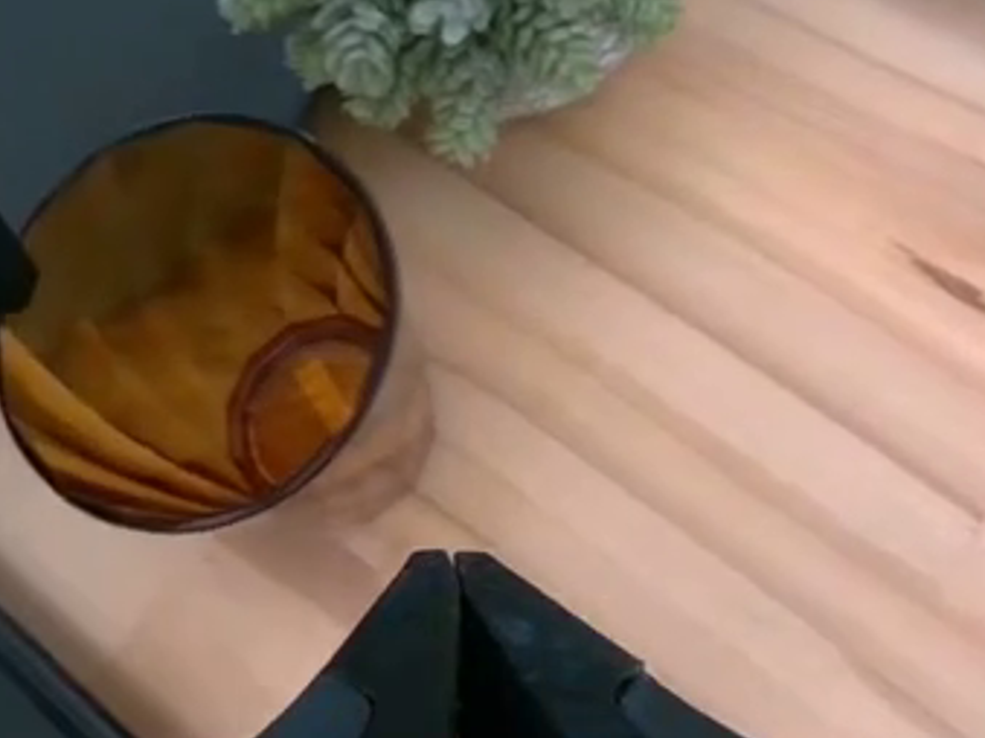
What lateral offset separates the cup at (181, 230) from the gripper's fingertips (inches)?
Approximately 2.2 inches left.
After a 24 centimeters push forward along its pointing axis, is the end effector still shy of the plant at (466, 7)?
nope
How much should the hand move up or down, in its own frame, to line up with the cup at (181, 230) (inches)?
For the arm to point straight at the cup at (181, 230), its up/down shift in the end effector's frame is 0.8 inches up.
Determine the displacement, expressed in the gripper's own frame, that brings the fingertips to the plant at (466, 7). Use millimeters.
Move the gripper 11 millimeters right, 70 millimeters up and 134 millimeters forward.
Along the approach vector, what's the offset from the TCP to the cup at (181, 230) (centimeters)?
Around 12.6 centimeters forward.
